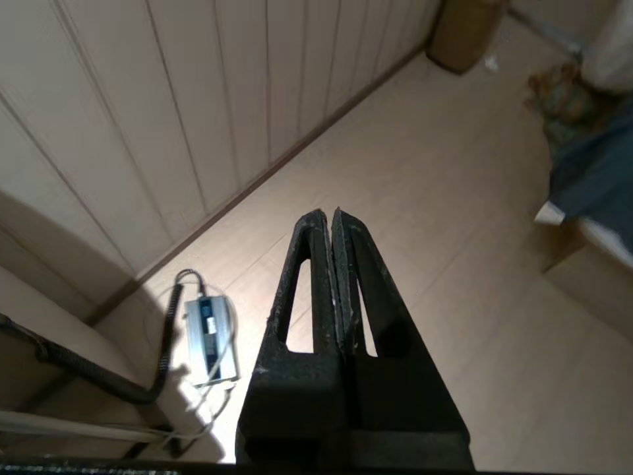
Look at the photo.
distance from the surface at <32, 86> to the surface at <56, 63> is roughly 0.037 metres
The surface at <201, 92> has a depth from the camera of 0.662 metres.
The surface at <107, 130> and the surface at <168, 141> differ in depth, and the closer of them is the surface at <107, 130>.
